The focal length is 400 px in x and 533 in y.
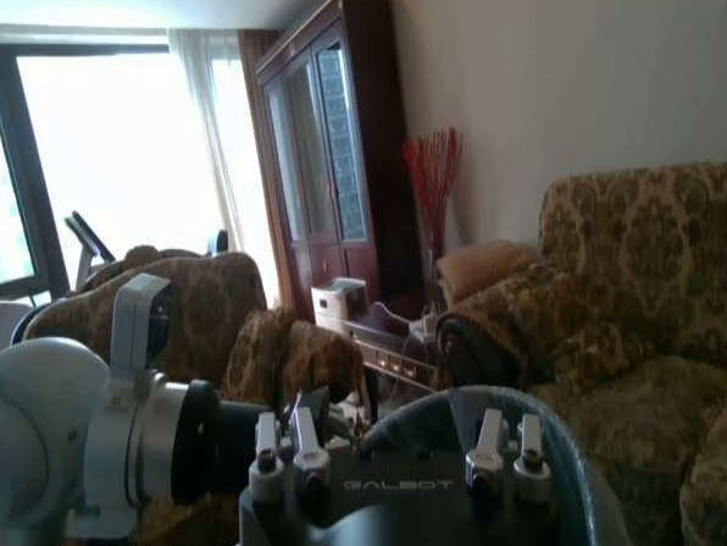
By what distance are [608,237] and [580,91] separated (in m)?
0.633

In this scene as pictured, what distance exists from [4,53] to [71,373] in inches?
162.32

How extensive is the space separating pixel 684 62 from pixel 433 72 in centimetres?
140.2

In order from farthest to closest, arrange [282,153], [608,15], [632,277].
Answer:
[282,153]
[608,15]
[632,277]

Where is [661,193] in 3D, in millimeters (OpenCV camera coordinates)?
(1115, -222, 1466)

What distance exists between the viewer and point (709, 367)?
1.336 meters

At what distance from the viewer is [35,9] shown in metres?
2.690

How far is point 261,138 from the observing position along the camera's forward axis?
4.045 metres

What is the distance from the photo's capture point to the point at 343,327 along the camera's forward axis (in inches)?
99.72

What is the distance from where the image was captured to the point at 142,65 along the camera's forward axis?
3660mm

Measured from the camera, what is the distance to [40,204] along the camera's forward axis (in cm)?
326.7

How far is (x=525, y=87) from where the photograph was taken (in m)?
2.138

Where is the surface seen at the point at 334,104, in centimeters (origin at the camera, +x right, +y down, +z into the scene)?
(-21.4, -94.1, 295.1)

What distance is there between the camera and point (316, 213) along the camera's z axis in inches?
136.29

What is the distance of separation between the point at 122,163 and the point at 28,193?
2.324ft

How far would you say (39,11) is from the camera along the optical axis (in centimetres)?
273.6

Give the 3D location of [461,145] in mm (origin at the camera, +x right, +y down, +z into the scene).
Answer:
(635, -616, 2560)

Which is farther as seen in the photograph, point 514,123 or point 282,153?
point 282,153

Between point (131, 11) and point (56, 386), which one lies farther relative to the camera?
point (131, 11)

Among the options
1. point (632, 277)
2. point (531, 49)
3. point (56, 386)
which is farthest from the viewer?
point (531, 49)

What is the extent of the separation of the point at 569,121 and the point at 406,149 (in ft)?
3.160

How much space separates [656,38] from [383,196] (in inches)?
64.69

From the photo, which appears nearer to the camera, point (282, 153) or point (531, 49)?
point (531, 49)
